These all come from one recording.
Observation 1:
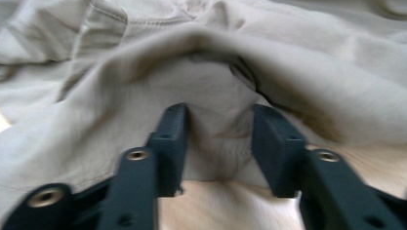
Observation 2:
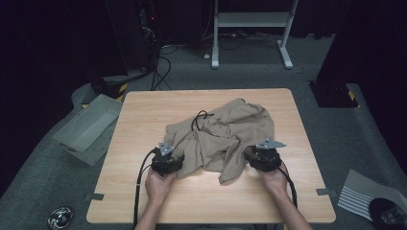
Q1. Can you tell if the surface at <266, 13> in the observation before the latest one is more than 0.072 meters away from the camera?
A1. Yes

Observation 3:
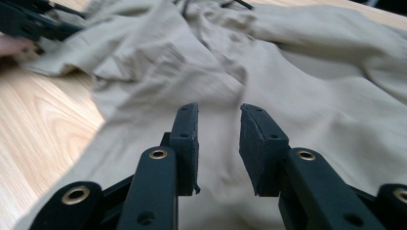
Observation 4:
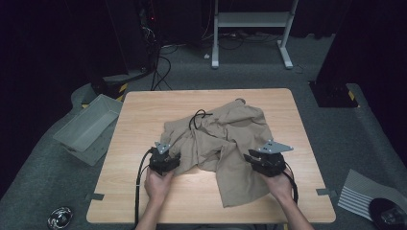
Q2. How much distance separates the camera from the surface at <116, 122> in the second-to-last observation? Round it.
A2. I'd estimate 0.21 meters.

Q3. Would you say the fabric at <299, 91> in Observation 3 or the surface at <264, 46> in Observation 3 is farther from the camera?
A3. Farther: the surface at <264, 46> in Observation 3

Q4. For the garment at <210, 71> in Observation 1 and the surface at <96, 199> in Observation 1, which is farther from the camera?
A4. I think the garment at <210, 71> in Observation 1.

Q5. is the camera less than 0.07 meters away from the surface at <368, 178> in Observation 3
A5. No

